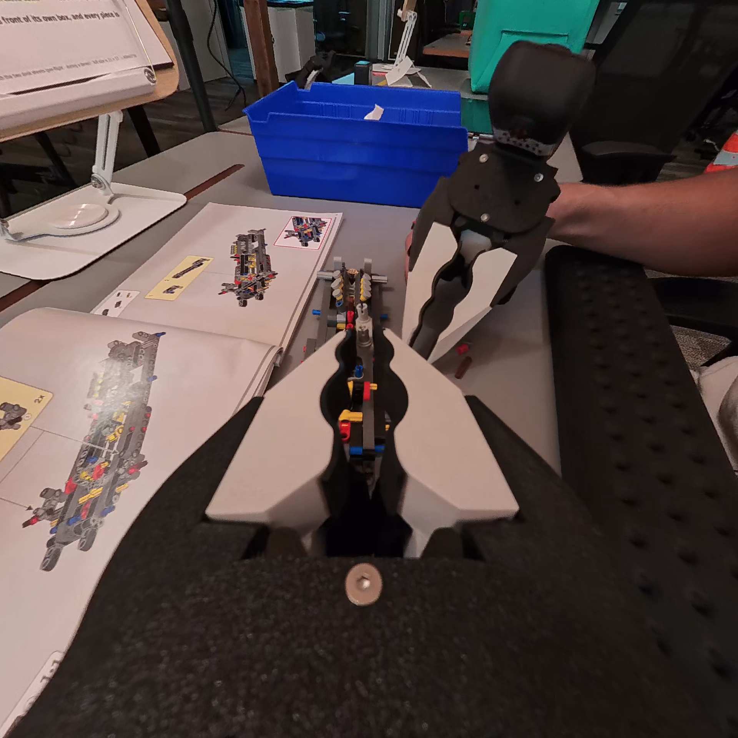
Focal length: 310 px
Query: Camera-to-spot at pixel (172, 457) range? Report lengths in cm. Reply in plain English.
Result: About 20.1 centimeters.
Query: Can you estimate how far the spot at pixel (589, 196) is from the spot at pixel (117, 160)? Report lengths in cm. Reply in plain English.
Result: approx 321.9 centimeters
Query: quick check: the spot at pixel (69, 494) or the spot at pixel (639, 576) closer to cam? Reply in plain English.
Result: Pretty sure it's the spot at pixel (639, 576).
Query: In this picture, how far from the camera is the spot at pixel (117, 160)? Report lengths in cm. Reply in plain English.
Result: Its depth is about 230.8 centimeters.
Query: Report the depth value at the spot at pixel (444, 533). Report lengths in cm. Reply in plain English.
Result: It's 6.0 centimeters away.
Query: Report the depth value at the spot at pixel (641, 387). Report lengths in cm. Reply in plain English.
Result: It's 22.9 centimeters away.
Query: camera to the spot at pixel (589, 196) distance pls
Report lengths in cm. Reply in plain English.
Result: I'd say 28.0 centimeters.
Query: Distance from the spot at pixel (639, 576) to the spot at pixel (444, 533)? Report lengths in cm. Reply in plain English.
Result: Roughly 16.8 centimeters in a straight line.
